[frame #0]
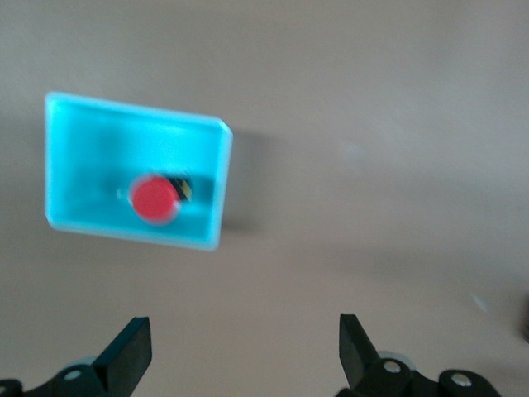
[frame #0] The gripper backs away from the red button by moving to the right.
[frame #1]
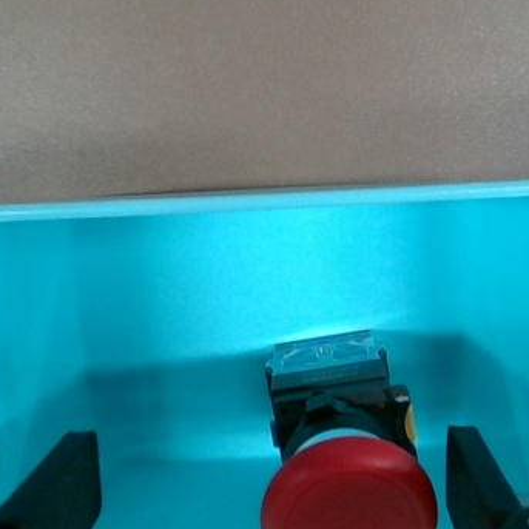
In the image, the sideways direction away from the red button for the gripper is left.
